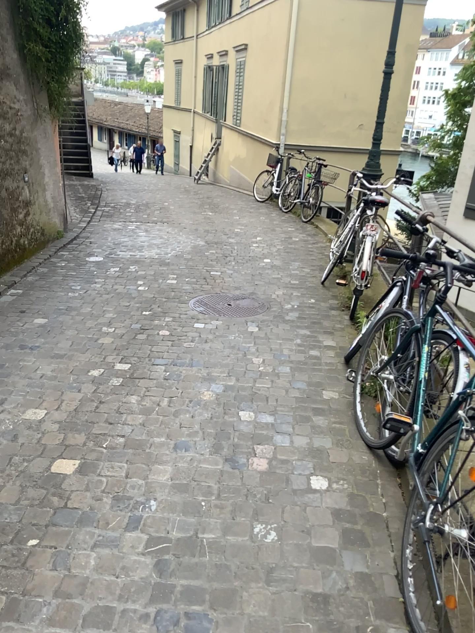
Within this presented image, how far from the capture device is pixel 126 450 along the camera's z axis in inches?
96.8

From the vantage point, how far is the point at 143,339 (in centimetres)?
374

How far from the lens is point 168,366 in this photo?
11.0 feet

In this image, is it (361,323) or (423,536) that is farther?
(361,323)

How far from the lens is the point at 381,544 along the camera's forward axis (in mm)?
1950

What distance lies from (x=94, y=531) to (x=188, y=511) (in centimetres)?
36

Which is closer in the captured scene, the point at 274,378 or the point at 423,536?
the point at 423,536

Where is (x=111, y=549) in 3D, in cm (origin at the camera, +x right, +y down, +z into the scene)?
(-45, 86, 188)

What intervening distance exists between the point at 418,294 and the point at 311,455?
939 mm

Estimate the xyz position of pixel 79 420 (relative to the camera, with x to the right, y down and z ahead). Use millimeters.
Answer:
(-804, 566, 2680)

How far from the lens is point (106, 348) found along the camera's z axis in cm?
355

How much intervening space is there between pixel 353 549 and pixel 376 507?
0.90 ft

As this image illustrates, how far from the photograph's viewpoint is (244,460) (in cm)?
243

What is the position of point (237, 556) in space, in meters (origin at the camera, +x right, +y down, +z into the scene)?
(0.00, 0.88, 1.86)

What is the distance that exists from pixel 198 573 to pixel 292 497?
55 centimetres

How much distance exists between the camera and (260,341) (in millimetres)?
3814

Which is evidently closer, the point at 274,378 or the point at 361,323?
the point at 274,378

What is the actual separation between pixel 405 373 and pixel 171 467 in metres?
1.20

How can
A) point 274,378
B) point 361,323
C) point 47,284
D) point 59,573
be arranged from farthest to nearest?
point 47,284 → point 361,323 → point 274,378 → point 59,573

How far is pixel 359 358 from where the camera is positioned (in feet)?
9.52

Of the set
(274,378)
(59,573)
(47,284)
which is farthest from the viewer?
(47,284)

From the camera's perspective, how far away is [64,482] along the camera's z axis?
7.26 feet

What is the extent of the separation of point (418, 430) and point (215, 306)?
2690 millimetres
